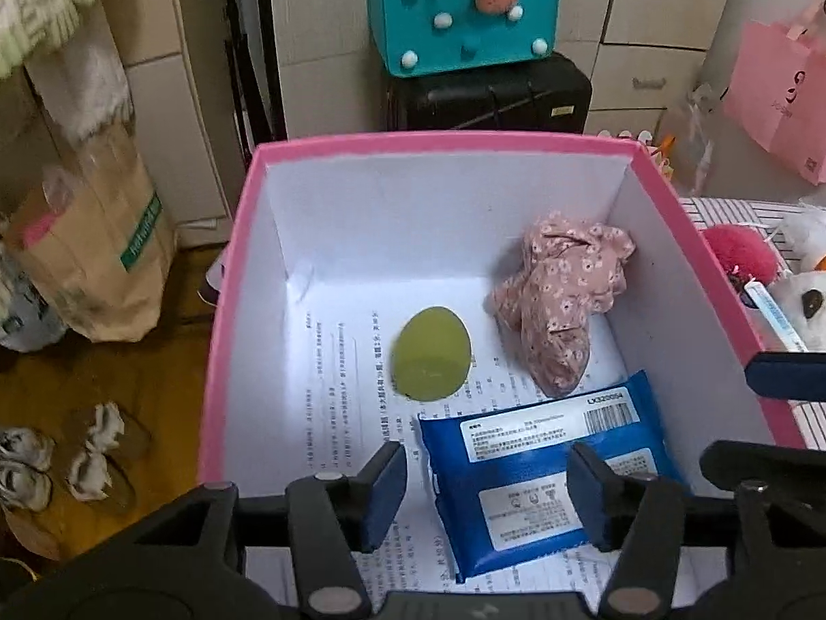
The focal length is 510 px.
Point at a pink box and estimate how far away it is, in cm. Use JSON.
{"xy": [231, 322], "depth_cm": 17.0}
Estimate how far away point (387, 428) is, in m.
0.260
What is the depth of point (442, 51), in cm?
71.4
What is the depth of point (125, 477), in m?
0.805
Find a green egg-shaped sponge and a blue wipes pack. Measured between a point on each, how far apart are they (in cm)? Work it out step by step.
Green egg-shaped sponge: pixel (433, 352), depth ≈ 25.4 cm
Blue wipes pack: pixel (544, 473), depth ≈ 23.9 cm
Offset across the image ≈ 8.0 cm
Depth offset = 25.4 − 23.9 = 1.5 cm
Distance = √(offset across the image² + depth offset²) = √(8.0² + 1.5²) = 8.1 cm
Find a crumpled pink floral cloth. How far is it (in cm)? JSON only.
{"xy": [562, 292], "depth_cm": 23.1}
